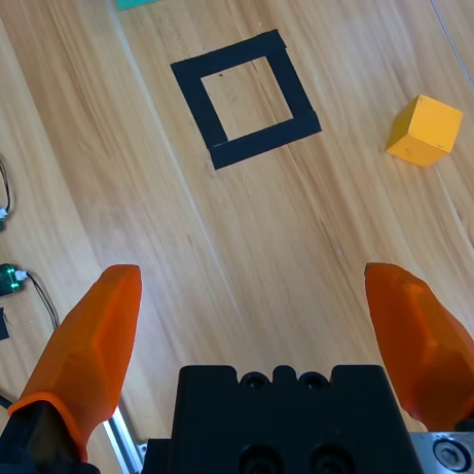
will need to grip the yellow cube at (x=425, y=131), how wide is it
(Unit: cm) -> 5.5
